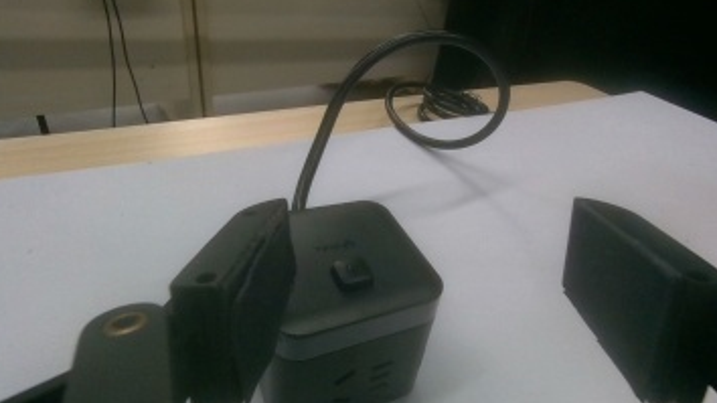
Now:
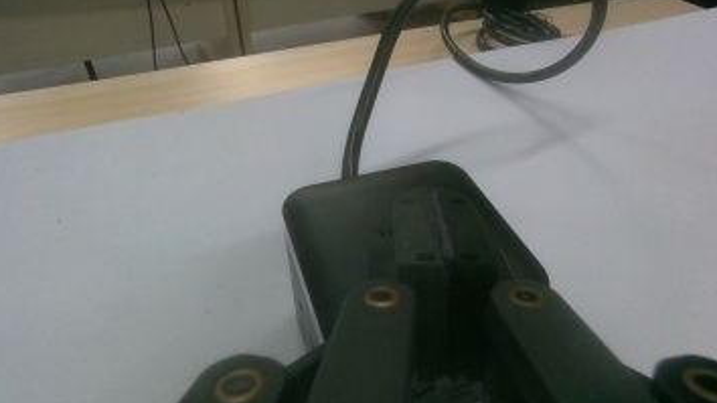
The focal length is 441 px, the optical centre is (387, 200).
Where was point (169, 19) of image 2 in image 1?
[132, 80]
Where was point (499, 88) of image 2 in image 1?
[432, 152]
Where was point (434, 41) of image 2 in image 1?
[380, 112]
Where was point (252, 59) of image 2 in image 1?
[213, 121]
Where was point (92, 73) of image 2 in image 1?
[44, 128]
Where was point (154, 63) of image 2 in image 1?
[113, 121]
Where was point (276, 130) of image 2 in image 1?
[235, 180]
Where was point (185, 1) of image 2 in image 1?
[150, 64]
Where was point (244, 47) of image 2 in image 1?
[205, 109]
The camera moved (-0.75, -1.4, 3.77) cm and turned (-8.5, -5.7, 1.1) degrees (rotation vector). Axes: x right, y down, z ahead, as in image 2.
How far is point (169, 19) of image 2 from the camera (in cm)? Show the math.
Match in image 1: (132, 80)
Lens distortion: small
Corrected for the turn = (132, 80) rotated by (8.5, 5.7, -1.1) degrees = (174, 19)
Shift in x = 174 - 169 = 5 px, too small to triangulate
Depth by eye ≈ 117.2 cm
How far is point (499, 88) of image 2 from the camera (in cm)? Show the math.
Match in image 1: (432, 152)
Lens distortion: small
Corrected for the turn = (432, 152) rotated by (8.5, 5.7, -1.1) degrees = (477, 82)
Shift in x = 477 - 499 = -22 px
Pixels from centre = 477 - 387 = 90 px
Depth = (focal length · move right - pixels from centre · move ahead) / shift = (441 · (-0.75) - 90 · 3.77) / (-22) = (-330.75 - 339.3) / (-22) = -670.05 / (-22) = 30.5 cm
